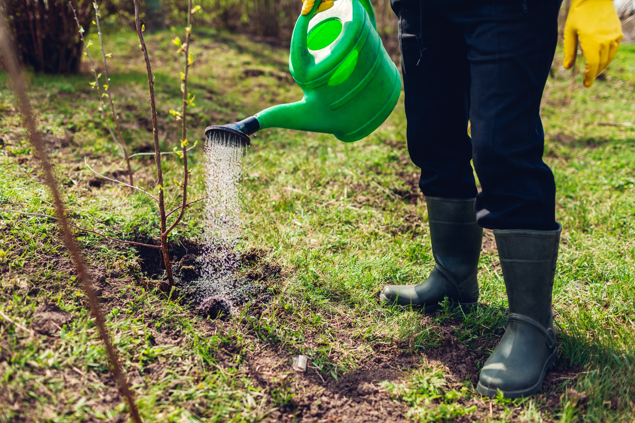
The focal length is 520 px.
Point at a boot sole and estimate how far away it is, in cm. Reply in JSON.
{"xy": [422, 308], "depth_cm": 150.4}
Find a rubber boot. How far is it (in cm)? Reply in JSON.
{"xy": [524, 314], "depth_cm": 125.0}
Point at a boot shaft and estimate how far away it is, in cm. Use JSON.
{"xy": [529, 270], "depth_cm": 122.7}
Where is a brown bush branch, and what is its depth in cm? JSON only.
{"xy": [96, 84], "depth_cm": 183.7}
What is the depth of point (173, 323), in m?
1.325
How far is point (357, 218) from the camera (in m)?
2.003
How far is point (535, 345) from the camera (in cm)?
123.7
